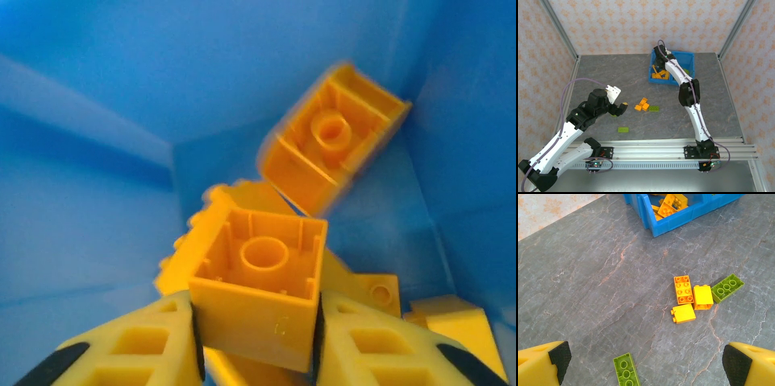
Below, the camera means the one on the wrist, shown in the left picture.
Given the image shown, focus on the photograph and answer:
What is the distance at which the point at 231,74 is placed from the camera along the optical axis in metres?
0.127

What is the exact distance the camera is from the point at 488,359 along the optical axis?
0.106 metres

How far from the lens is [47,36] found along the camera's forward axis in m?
0.096

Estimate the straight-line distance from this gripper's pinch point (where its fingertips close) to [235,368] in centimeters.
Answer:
5.0

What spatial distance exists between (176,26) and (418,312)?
5.44 inches

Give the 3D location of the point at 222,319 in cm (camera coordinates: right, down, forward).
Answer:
(-0.9, 3.2, 7.7)

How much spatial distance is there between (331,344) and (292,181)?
7.7 cm

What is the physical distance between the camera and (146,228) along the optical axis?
5.79 inches

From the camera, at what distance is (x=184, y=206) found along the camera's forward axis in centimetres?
17.7

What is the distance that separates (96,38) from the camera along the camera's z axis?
0.329 feet

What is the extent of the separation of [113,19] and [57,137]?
46 millimetres

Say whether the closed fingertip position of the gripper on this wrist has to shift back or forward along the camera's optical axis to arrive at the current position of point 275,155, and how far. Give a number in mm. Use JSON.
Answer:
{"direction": "forward", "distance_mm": 38}

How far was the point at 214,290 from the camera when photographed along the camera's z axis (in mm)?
73

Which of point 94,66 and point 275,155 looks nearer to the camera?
point 94,66

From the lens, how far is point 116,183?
0.135 meters

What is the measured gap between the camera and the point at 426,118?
4.85 inches

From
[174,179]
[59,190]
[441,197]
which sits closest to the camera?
[59,190]

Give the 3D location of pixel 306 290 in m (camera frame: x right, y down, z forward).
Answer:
(0.011, 0.024, 0.076)

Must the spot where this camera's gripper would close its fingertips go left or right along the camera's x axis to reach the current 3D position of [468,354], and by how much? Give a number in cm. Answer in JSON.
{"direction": "right", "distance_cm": 4.0}

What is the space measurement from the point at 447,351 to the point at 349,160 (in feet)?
0.252

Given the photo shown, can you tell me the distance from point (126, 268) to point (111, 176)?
0.129ft

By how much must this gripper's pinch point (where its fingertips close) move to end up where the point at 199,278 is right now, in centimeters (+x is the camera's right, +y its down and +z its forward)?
(-1.5, -1.4, -1.9)

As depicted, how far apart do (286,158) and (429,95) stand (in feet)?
0.191

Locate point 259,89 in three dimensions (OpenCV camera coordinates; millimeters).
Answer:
(-1, -45, 140)

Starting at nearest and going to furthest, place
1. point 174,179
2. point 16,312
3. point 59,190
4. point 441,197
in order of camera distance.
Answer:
point 16,312
point 59,190
point 441,197
point 174,179

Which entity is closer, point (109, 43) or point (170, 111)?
point (109, 43)

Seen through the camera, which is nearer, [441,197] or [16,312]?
[16,312]
